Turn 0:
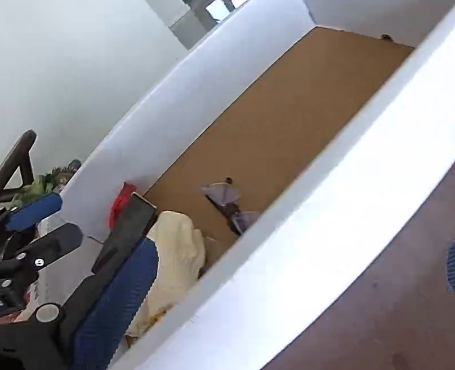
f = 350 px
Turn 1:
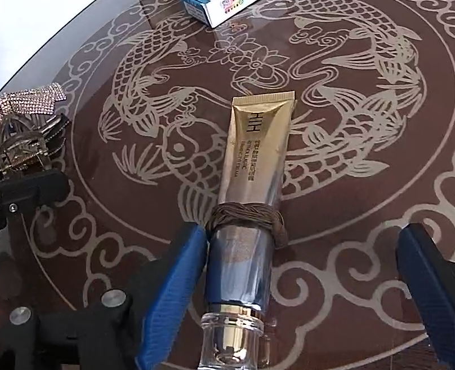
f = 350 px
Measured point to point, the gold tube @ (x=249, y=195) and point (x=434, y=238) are 73 millimeters apart.
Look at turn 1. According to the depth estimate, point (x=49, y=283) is 162 millimeters from the camera.
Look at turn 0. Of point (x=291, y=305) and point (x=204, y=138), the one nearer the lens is point (x=291, y=305).
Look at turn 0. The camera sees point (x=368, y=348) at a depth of 197 millimeters.
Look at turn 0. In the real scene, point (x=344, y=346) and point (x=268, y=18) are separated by 390 millimeters, point to point.
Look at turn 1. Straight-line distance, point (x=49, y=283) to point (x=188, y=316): 84 millimeters.
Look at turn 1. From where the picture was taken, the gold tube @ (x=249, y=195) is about 125 millimeters away.
